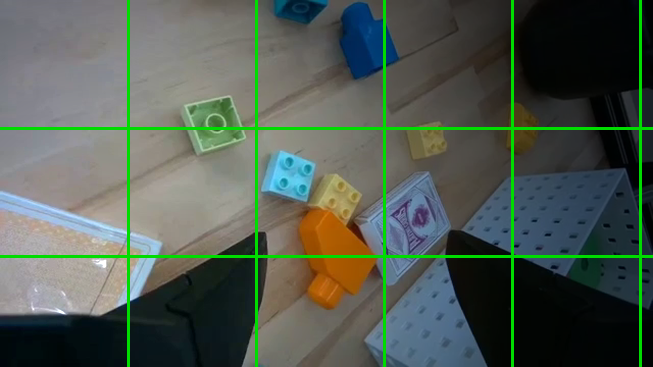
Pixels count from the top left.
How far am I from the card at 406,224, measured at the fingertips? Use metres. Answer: Roughly 0.207 metres.
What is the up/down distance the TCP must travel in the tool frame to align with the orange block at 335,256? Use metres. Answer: You need 0.080 metres down.
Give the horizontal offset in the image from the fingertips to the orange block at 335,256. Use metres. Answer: Around 0.006 metres to the left.
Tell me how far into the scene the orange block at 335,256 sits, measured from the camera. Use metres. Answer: Roughly 0.251 metres from the viewpoint.
